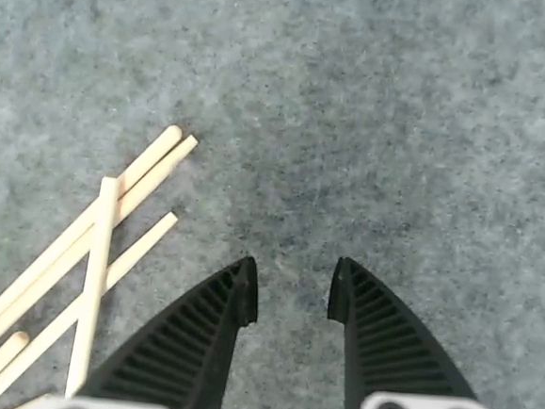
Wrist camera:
the spot at (514,77) z distance from camera (centimetres) ... 14
the spot at (78,213) depth (from camera) (centimetres) ... 15
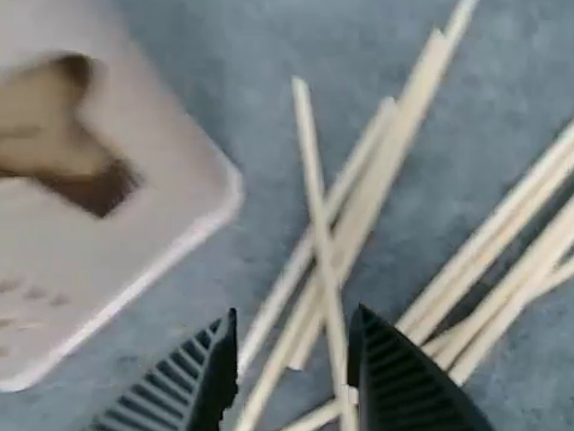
the spot at (250,123) z distance from camera (centimetres) ... 21
the spot at (416,384) depth (from camera) (centimetres) ... 10
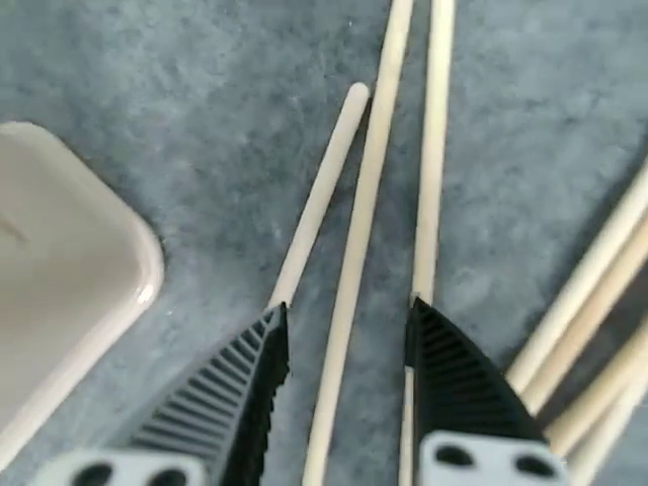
the spot at (474,419) z distance from camera (centimetres) ... 8
the spot at (346,194) depth (from camera) (centimetres) ... 13
